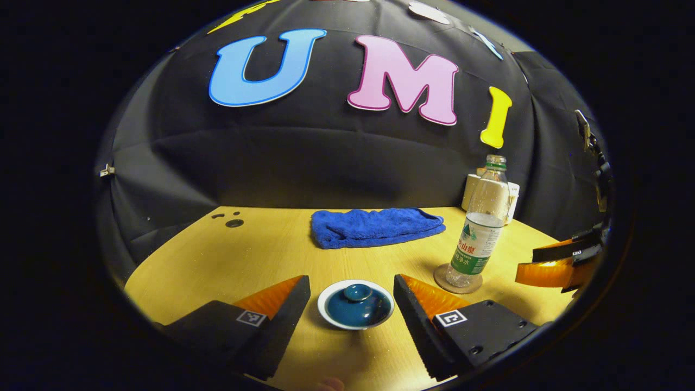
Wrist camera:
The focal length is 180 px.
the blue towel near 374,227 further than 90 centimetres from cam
Nope

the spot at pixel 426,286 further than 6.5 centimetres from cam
Yep

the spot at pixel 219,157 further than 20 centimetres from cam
Yep

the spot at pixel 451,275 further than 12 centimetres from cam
Yep

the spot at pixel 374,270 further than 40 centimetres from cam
Nope

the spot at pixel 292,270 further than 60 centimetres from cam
Nope

